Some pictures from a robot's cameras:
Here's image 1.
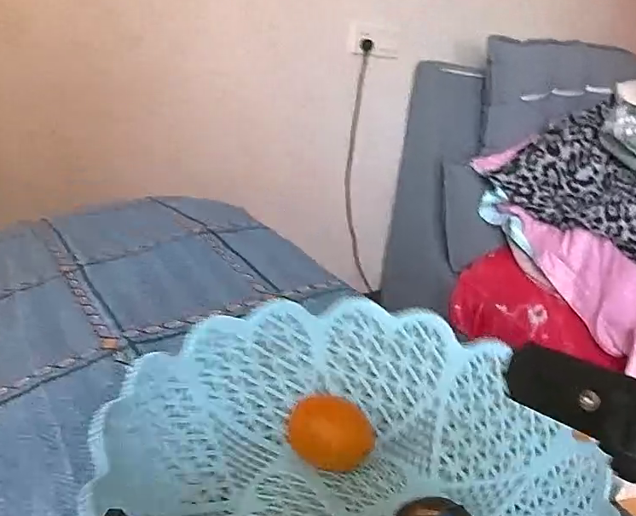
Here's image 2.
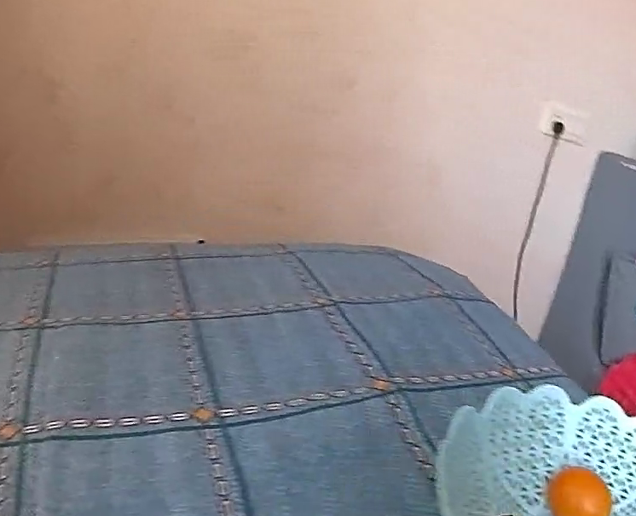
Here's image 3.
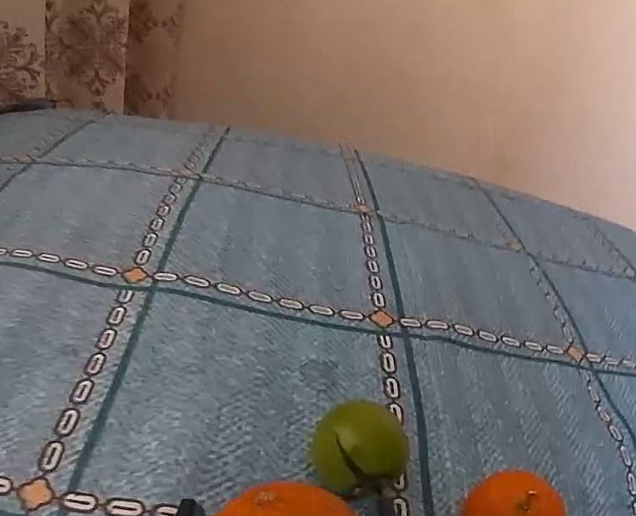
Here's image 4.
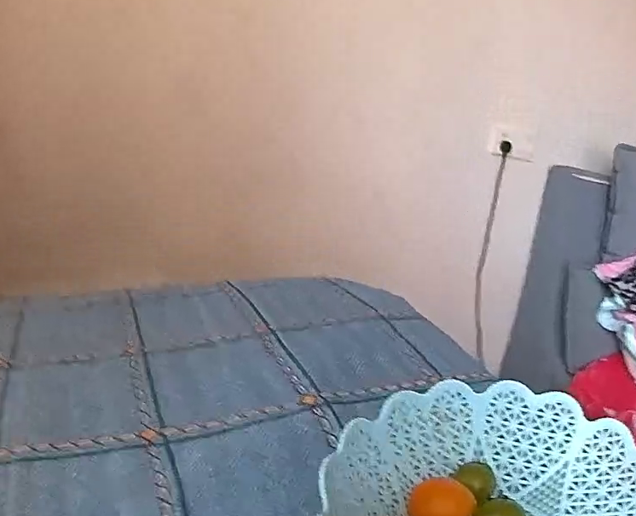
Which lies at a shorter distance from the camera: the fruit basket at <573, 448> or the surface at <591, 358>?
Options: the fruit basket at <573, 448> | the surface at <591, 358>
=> the fruit basket at <573, 448>
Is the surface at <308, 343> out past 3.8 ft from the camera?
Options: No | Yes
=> No
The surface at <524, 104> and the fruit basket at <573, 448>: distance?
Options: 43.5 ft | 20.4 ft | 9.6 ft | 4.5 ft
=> 4.5 ft
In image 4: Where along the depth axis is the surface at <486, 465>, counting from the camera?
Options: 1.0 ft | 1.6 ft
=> 1.0 ft
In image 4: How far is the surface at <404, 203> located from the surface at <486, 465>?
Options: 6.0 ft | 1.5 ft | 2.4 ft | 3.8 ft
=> 3.8 ft
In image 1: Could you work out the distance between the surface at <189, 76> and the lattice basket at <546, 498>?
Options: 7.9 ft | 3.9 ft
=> 3.9 ft
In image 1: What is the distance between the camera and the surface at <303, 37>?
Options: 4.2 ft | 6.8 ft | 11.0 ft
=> 4.2 ft
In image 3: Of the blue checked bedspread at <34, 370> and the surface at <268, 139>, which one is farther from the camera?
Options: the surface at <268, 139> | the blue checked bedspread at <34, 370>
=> the surface at <268, 139>
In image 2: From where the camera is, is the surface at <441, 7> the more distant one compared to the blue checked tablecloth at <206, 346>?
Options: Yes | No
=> Yes
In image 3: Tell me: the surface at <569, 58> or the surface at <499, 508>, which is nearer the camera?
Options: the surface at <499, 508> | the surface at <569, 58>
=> the surface at <499, 508>
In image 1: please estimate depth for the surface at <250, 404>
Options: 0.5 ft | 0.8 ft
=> 0.8 ft
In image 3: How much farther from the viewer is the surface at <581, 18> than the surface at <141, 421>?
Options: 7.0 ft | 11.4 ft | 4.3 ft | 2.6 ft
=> 2.6 ft
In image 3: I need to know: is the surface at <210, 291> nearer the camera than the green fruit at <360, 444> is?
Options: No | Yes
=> No
